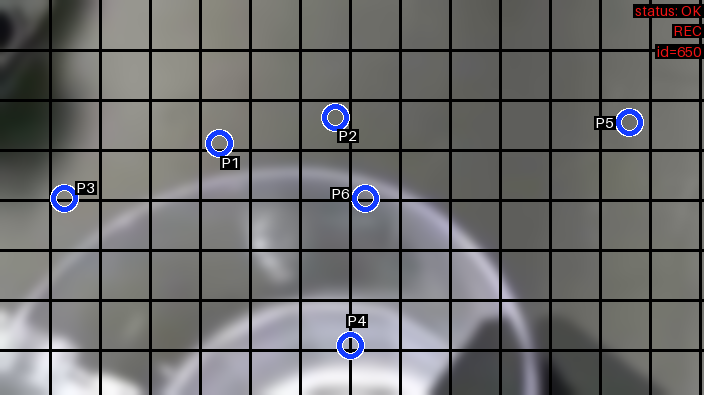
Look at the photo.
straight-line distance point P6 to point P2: 0.101 metres
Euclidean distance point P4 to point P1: 0.106 metres
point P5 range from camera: 0.206 metres
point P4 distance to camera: 0.147 metres
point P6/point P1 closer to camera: point P6
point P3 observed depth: 0.242 metres
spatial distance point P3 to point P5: 0.157 metres
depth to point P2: 0.232 metres
